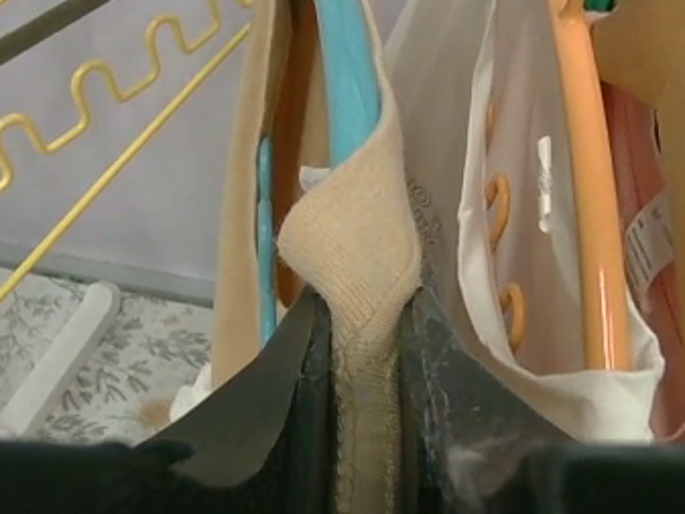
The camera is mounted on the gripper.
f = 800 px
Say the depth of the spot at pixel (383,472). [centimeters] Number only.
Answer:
11.9
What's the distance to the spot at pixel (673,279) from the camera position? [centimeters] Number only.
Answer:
24.3
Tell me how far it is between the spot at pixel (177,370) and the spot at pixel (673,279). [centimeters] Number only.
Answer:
54.6
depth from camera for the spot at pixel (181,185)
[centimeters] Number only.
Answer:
69.1
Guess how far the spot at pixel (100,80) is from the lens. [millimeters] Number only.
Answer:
619
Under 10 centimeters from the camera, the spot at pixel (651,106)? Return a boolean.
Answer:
False
